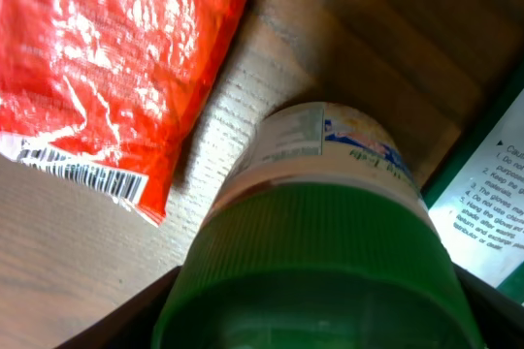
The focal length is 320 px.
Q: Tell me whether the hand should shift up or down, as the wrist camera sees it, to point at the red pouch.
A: Up
